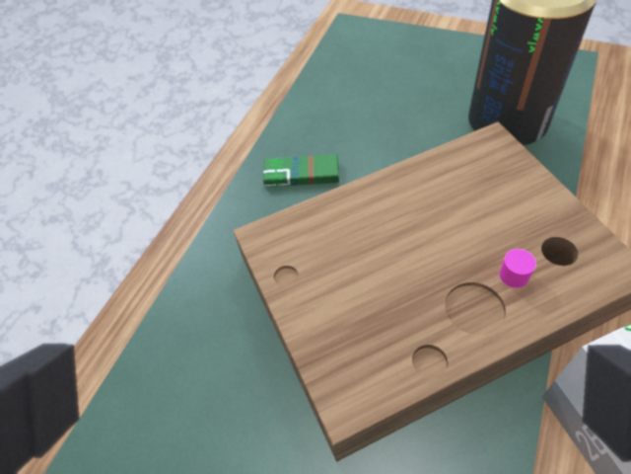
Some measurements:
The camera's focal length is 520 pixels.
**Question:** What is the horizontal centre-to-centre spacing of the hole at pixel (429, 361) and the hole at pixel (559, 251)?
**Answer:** about 4.4 inches

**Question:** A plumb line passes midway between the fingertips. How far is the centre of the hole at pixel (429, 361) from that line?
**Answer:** about 3.4 inches

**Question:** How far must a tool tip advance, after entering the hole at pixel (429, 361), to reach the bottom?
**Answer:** about 0.2 inches

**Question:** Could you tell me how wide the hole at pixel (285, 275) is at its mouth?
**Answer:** about 0.6 inches

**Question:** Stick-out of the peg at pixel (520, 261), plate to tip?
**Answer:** about 0.6 inches

